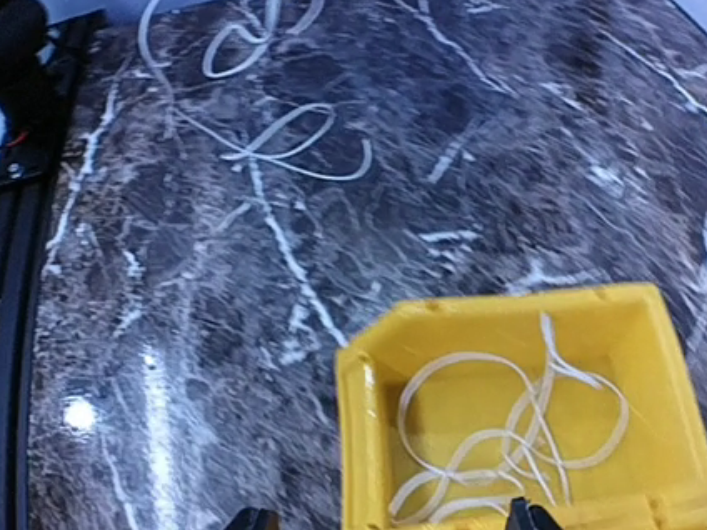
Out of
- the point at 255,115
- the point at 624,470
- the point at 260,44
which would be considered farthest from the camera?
the point at 260,44

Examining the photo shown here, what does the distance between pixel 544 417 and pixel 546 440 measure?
0.58 inches

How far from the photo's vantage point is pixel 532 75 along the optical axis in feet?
1.648

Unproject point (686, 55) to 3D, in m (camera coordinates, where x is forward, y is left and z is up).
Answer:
(0.513, -0.355, 0.224)

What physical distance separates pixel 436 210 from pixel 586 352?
0.157 meters

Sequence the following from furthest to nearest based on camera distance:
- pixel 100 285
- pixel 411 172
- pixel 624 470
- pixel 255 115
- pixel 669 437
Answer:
1. pixel 255 115
2. pixel 411 172
3. pixel 100 285
4. pixel 624 470
5. pixel 669 437

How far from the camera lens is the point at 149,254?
419mm

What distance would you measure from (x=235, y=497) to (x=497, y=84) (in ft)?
1.337

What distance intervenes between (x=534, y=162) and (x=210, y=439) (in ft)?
1.040

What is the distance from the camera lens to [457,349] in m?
0.306

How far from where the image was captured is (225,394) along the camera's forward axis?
35.0 cm

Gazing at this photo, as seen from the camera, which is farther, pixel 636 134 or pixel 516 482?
pixel 636 134

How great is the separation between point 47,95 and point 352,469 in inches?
18.35

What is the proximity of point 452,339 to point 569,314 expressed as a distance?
0.063 m

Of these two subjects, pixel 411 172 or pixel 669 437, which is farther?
pixel 411 172

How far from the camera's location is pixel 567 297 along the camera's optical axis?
0.910 feet

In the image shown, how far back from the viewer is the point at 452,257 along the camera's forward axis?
39.3cm

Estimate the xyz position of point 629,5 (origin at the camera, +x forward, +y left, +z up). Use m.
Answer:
(0.572, -0.323, 0.306)

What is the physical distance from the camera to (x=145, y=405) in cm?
34.9

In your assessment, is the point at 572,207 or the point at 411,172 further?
the point at 411,172

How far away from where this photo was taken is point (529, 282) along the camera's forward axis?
37.7cm

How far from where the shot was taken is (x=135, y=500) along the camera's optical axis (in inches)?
12.32

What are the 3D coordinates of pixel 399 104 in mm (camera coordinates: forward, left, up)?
(491, -40, 142)
